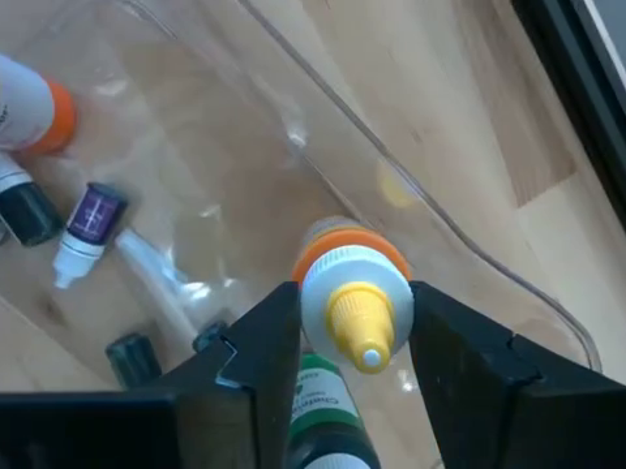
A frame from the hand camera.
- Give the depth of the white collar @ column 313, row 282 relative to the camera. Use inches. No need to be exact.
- Along the camera's viewing axis, the white collar @ column 313, row 282 is 4 in out.
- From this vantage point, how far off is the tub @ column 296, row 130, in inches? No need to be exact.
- The tub @ column 296, row 130 lies at roughly 8 in from the camera.
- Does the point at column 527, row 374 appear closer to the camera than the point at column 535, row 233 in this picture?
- yes
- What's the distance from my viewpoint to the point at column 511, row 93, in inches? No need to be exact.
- Seen from the camera, the point at column 511, row 93 lies at a depth of 9 in.
